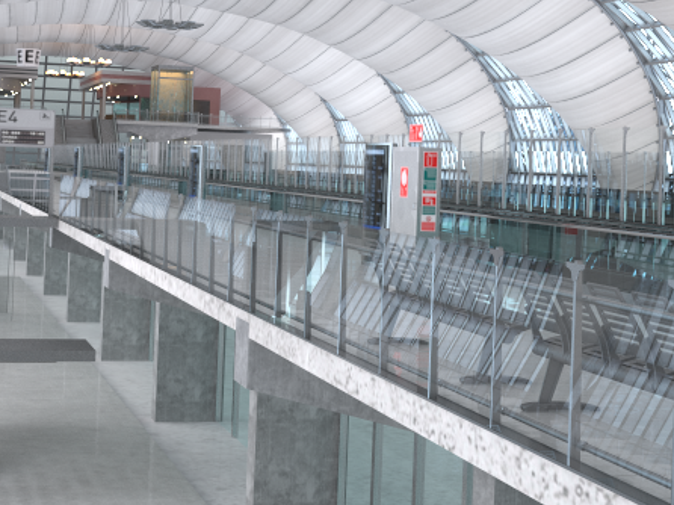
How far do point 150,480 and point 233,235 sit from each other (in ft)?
46.5

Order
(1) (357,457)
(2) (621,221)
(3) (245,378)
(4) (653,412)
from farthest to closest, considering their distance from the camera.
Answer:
(1) (357,457) → (2) (621,221) → (3) (245,378) → (4) (653,412)

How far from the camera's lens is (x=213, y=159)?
43925 mm

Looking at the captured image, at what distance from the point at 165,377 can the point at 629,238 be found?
19816mm

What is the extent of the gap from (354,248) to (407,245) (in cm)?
114

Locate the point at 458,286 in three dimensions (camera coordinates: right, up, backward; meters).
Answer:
(0.75, -0.21, -8.46)

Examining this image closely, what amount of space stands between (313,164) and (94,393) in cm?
928

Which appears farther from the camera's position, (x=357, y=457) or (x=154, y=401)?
(x=154, y=401)

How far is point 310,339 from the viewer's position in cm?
1148

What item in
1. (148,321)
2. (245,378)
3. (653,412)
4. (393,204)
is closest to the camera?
(653,412)

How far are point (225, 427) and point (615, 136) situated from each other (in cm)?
1679

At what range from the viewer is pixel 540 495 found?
7407 millimetres

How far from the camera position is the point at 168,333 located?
110 feet

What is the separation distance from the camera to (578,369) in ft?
22.9

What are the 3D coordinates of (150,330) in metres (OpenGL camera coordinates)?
(-6.07, -2.52, -43.51)

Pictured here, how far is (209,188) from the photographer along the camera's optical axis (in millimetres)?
37411

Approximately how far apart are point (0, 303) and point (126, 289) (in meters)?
29.7

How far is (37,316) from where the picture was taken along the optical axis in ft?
174

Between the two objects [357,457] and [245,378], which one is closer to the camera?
[245,378]

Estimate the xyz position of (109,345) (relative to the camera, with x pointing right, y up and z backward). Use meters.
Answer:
(-7.36, -3.00, -43.28)

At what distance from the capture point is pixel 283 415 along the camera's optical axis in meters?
24.3

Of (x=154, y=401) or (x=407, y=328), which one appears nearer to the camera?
(x=407, y=328)

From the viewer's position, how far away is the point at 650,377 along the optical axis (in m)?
6.32
